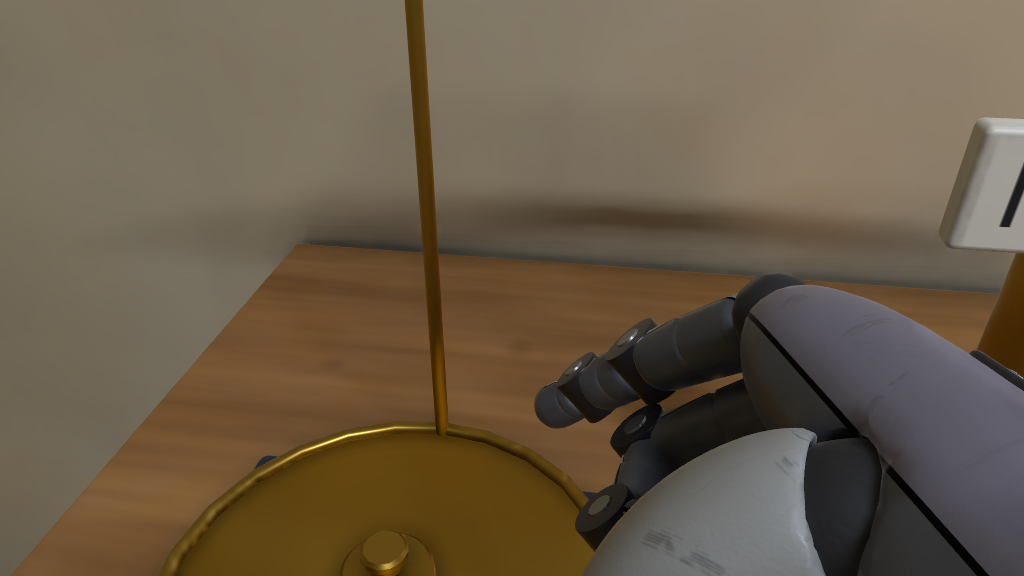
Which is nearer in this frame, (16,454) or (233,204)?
(233,204)

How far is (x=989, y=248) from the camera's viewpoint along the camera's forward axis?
0.17m

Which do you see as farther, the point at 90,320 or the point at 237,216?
the point at 90,320

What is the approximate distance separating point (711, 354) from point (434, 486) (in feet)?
0.64

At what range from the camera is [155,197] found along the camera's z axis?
549 millimetres

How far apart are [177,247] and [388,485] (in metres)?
0.36

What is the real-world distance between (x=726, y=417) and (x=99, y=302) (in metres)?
0.62

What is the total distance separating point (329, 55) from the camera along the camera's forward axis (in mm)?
470

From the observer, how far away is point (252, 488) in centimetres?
29.7

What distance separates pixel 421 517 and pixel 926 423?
0.780ft

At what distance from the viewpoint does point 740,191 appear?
0.47m

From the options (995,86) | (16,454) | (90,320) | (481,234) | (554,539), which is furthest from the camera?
(16,454)

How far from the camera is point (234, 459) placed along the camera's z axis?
34.9 centimetres

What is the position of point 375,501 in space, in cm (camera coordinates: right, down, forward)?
(-5.5, 8.5, 29.1)

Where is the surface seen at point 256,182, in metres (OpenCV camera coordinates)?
(-0.186, -0.077, 0.528)

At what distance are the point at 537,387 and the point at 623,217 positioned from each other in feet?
0.52

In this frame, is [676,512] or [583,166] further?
[583,166]

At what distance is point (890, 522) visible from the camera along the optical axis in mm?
67

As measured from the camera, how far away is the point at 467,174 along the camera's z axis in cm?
49.9

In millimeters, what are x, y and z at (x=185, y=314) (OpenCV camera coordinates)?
(-272, 22, 605)

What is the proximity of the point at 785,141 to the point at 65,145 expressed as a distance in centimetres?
50.8

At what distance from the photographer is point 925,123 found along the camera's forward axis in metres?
0.43

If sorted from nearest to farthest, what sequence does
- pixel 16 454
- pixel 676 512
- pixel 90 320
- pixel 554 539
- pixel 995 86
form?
pixel 676 512 < pixel 554 539 < pixel 995 86 < pixel 90 320 < pixel 16 454
